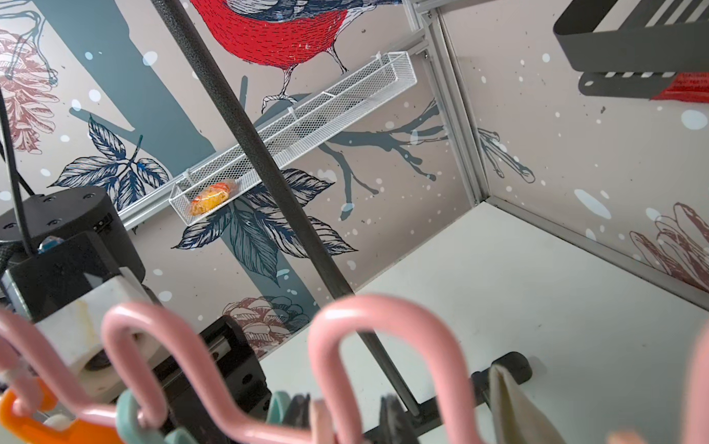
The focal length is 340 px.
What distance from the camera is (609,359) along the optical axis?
44.3cm

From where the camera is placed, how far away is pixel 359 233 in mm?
789

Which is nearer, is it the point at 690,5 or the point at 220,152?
the point at 690,5

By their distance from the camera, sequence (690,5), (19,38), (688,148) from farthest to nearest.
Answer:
1. (19,38)
2. (688,148)
3. (690,5)

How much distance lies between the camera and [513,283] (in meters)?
0.59

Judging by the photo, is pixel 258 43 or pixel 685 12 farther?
pixel 258 43

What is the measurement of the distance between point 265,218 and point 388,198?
275 mm

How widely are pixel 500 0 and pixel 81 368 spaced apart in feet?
2.05

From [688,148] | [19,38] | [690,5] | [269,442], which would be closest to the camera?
[269,442]

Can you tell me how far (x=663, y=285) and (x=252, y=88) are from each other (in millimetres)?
694

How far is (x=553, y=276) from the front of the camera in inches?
22.25

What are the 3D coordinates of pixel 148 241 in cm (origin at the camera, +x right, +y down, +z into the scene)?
(-39.3, 3.3, 64.2)

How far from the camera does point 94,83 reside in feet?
1.76

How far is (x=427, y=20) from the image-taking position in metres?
0.65

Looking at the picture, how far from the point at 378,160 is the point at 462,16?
0.29m

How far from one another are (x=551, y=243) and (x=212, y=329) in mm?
595

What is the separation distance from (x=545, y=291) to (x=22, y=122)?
33.74 inches

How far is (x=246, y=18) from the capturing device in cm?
57.7

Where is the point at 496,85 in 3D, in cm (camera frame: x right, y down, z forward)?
(25.7, -23.2, 63.3)

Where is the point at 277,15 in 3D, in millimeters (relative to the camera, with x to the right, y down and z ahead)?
(-135, -337, 590)

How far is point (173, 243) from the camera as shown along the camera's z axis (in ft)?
2.16

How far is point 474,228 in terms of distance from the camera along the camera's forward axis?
732mm

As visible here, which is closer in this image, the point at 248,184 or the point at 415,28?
the point at 248,184
